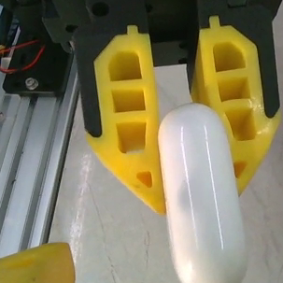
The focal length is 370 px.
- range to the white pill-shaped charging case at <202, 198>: 10.3 cm
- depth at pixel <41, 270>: 8.0 cm
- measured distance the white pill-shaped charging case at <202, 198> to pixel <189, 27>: 8.2 cm
